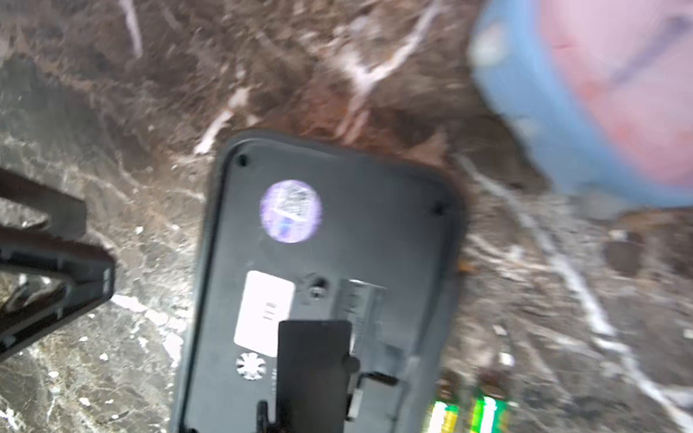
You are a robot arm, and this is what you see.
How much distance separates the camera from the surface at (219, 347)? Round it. It's roughly 6 inches from the lens.
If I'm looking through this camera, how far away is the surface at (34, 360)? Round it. Around 8 inches.
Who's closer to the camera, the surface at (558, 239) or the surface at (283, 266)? I'd say the surface at (283, 266).
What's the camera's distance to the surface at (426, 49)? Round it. Its depth is about 7 inches.
